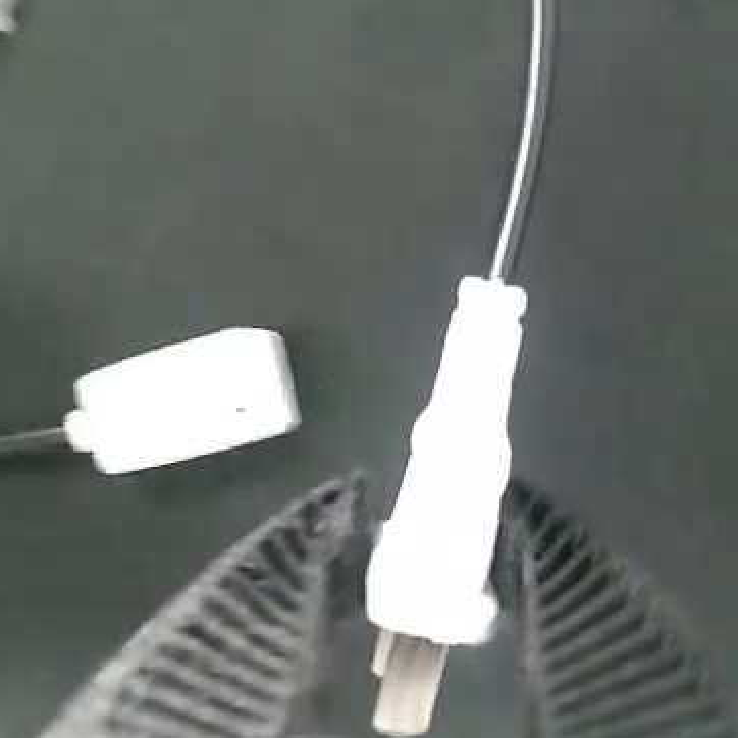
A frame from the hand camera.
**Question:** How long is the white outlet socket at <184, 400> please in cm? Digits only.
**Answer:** 6.1

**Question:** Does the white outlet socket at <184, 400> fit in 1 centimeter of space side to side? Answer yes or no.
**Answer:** No.

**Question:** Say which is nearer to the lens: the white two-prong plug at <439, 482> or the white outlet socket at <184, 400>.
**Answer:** white two-prong plug

